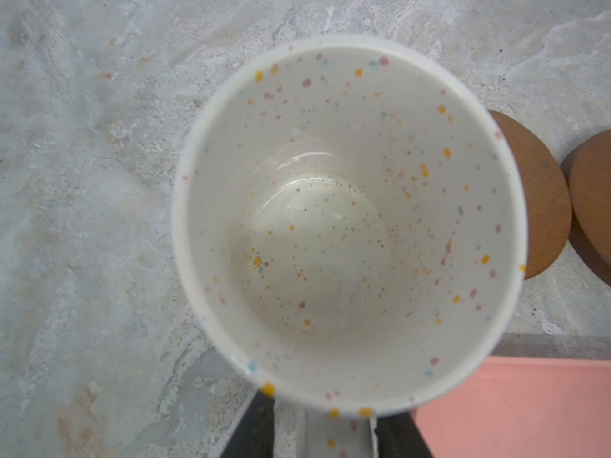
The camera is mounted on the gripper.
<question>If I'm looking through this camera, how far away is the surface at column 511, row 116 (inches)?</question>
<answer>~8.0 in.</answer>
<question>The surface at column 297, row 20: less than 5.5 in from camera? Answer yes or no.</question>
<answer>No.</answer>
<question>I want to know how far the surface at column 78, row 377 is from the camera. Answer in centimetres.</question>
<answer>~15.4 cm.</answer>
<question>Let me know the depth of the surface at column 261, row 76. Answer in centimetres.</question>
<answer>~7.2 cm.</answer>
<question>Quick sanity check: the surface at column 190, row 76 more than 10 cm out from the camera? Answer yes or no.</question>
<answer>Yes.</answer>
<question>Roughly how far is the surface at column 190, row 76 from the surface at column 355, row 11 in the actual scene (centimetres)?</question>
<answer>~13.3 cm.</answer>
